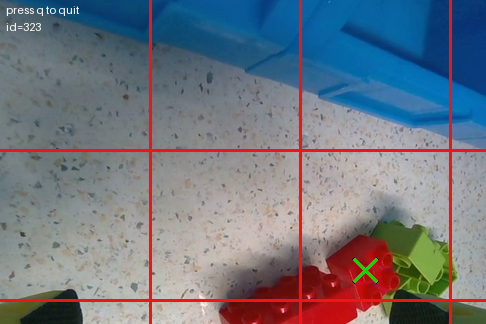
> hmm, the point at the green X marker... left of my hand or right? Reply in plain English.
Pretty sure it's right.
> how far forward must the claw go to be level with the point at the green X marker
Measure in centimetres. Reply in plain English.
The point at the green X marker: 7.5 centimeters.
